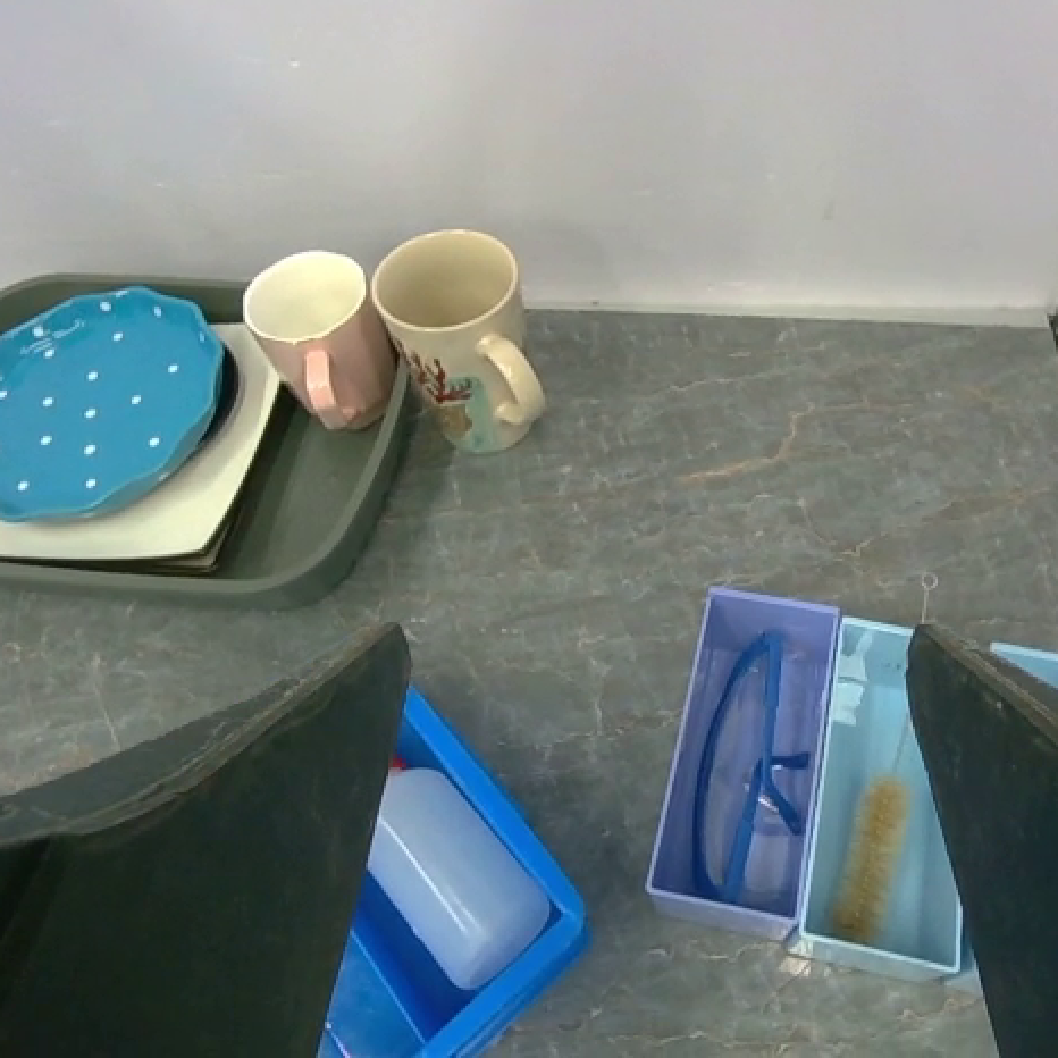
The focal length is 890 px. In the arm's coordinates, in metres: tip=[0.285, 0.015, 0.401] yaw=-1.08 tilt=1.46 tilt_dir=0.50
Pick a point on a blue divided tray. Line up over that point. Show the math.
Blue divided tray: pixel (393, 1002)
Going straight down, the gripper lands at: (688, 966)
Offset right in the picture ≈ -0.153 m
Offset up in the picture ≈ -0.018 m
Picture right, in the arm's axes = (cos(yaw), sin(yaw)) = (cos(-1.08), sin(-1.08)) = (0.471, -0.882)
Picture up, in the arm's axes = (-sin(yaw), cos(yaw)) = (0.882, 0.471)
Move = offset right × picture right + offset up × picture up = -0.153 × (0.471, -0.882) + (-0.018) × (0.882, 0.471) = (-0.088, 0.126) m
New position = tip + move = (0.285, 0.015) + (-0.088, 0.126) = (0.197, 0.141) m
Length of the move = √((-0.088)² + 0.126²) = 0.154 m
Lined up before the move (within 0.02 m)? 0.154 ≥ 0.02, so no
